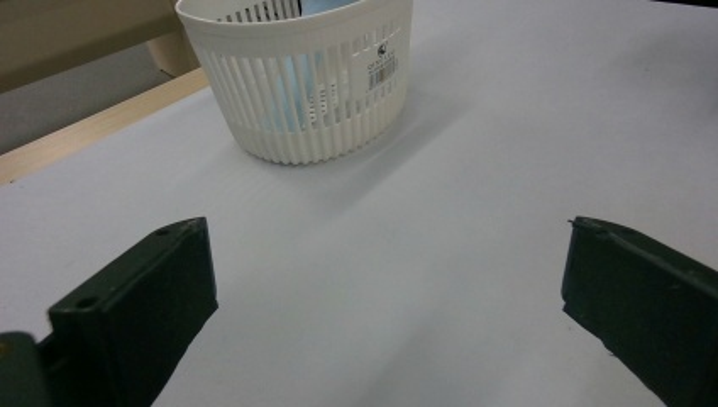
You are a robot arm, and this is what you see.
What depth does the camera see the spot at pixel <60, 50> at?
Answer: 127.7 cm
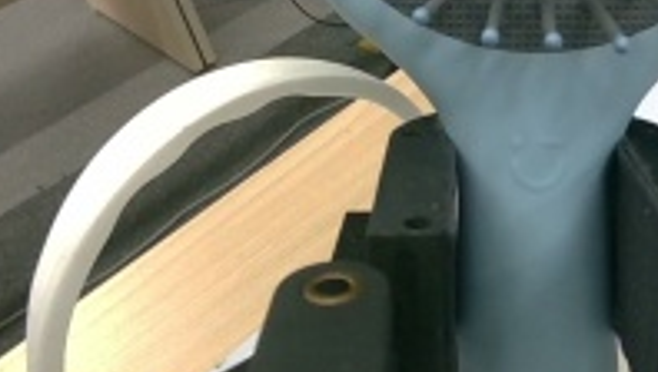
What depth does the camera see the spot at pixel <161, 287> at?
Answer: 35.7 cm
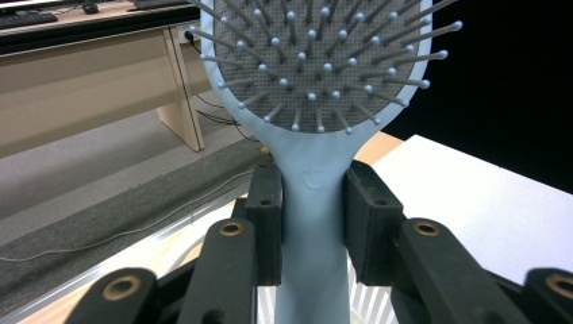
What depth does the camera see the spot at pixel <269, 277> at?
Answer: 8.1 cm
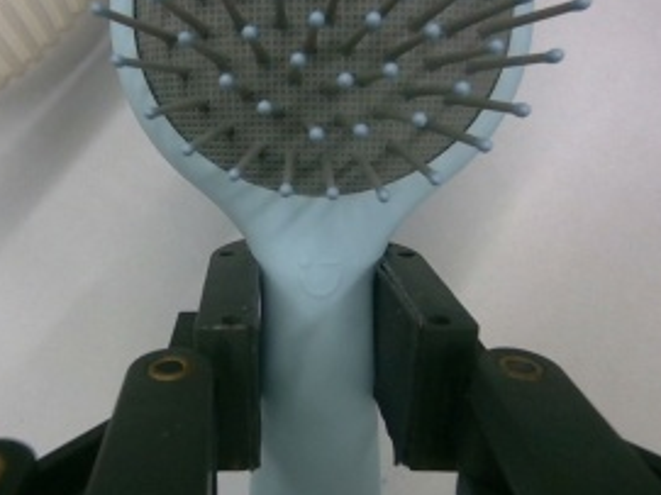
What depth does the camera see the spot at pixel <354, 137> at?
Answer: 8.3 cm
